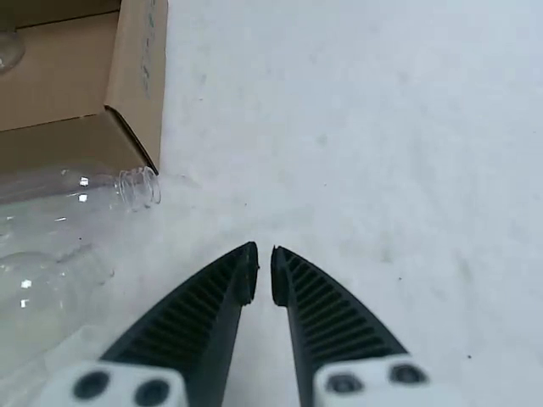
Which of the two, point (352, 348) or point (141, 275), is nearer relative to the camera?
point (352, 348)

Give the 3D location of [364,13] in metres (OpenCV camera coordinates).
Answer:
(0.071, -0.157, 0.318)

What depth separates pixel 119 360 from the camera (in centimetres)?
8.3

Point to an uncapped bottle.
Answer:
[102, 192]

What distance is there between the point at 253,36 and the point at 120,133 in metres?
0.154

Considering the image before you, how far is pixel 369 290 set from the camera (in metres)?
0.192

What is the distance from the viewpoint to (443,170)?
0.229 metres

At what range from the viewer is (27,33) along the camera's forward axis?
0.320 meters

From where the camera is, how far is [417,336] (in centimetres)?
18.0

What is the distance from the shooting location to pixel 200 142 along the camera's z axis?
247 millimetres

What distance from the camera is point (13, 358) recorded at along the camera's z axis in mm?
183

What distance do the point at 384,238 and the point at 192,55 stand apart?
0.651ft

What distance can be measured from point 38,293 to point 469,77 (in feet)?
1.001

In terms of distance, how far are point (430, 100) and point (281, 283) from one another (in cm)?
19.7

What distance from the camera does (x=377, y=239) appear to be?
20.7 cm

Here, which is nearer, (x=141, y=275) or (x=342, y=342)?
(x=342, y=342)

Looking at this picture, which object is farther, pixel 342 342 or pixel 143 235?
pixel 143 235

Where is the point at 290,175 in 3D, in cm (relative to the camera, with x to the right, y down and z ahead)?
(0.7, -1.7, 23.3)
